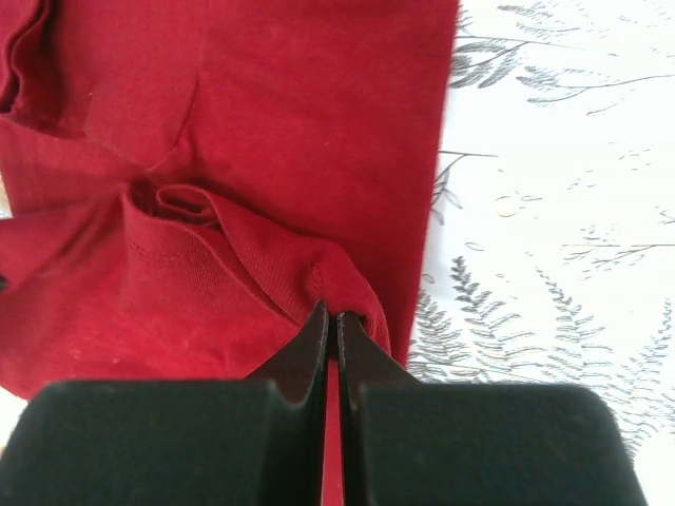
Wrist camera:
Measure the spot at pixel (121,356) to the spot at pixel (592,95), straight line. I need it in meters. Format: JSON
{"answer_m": 0.235}
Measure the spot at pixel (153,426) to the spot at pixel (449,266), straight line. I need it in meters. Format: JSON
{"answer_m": 0.147}
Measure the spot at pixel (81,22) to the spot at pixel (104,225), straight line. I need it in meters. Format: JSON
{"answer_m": 0.082}
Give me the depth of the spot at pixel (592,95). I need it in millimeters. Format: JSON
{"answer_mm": 129}
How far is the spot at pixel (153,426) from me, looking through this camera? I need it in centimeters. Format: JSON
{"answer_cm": 3.2}
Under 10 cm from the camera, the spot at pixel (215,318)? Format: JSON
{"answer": false}
